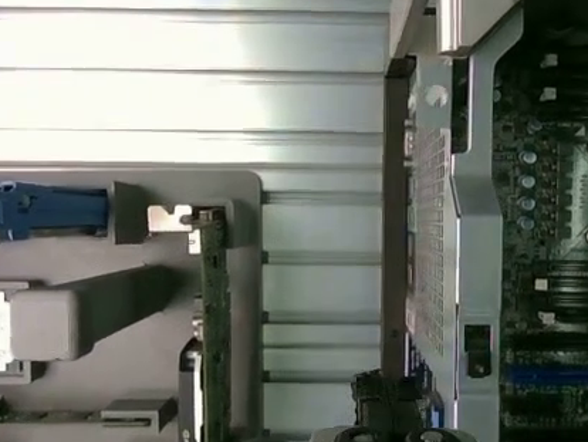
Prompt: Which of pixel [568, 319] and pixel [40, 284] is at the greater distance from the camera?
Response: pixel [40, 284]

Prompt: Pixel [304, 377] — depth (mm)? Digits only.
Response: 374

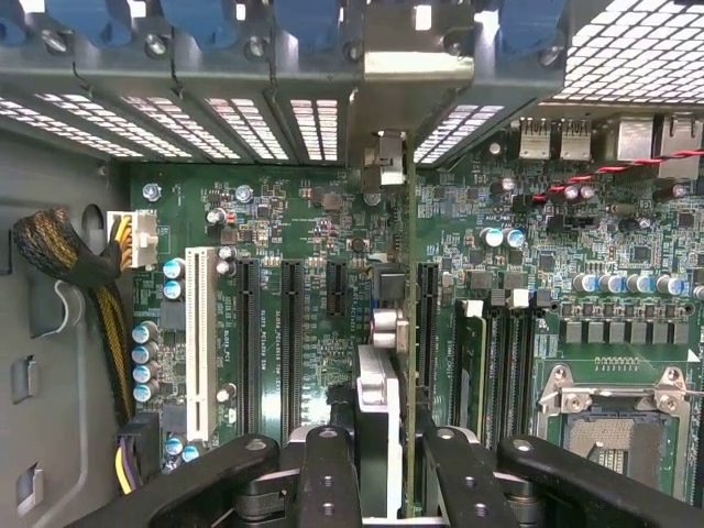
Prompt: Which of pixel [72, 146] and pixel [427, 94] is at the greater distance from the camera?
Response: pixel [72, 146]

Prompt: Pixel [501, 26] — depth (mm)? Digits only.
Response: 81

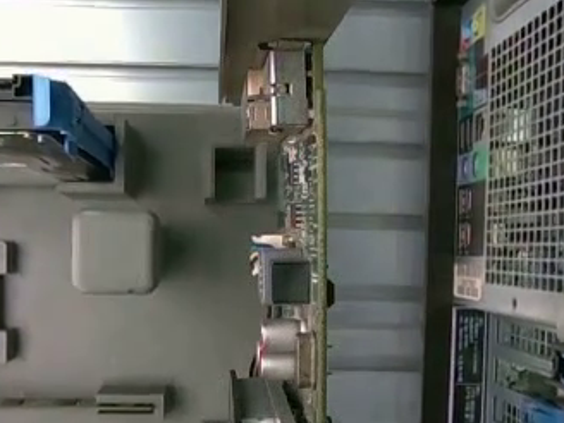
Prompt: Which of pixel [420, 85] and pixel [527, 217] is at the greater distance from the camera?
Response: pixel [420, 85]

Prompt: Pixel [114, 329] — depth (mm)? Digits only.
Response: 363

